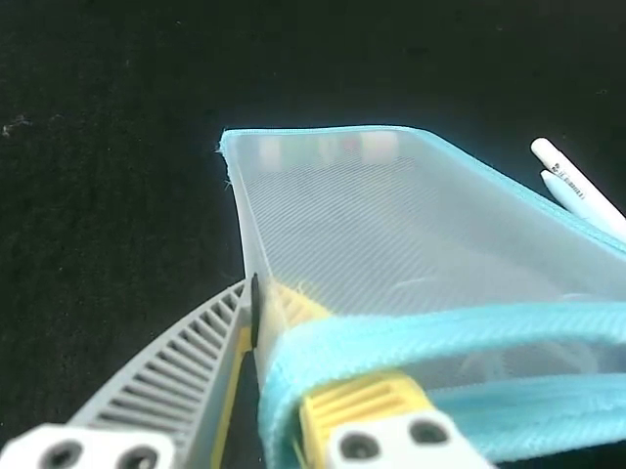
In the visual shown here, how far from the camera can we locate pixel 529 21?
37.1 cm

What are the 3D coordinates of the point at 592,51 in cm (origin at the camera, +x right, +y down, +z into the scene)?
(23.4, -14.3, 35.8)

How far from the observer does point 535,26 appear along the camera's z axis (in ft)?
1.211

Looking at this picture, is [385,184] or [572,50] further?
[572,50]

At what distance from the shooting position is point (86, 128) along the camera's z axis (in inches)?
11.92

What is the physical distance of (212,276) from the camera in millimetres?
257

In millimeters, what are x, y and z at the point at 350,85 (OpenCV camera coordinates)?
(36, -106, 330)

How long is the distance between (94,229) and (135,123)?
0.082 metres

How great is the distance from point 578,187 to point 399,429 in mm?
274

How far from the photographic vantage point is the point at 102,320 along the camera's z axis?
0.243 meters

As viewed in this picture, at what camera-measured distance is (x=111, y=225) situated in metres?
0.270

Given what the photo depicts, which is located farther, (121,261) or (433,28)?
(433,28)

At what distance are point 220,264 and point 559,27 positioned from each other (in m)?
0.340

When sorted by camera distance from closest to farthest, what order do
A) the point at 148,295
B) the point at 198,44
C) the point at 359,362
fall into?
the point at 359,362 < the point at 148,295 < the point at 198,44

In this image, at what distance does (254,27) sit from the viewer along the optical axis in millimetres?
355

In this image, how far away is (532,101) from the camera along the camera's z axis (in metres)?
0.330

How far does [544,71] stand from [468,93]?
6.9 centimetres

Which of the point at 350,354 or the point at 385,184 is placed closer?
the point at 350,354

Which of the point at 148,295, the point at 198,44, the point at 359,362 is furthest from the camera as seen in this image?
the point at 198,44

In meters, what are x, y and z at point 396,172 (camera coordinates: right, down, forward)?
(0.058, -0.034, 0.271)

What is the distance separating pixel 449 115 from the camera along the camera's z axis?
0.320 m

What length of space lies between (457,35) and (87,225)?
1.018 ft

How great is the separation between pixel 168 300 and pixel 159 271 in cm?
1.9
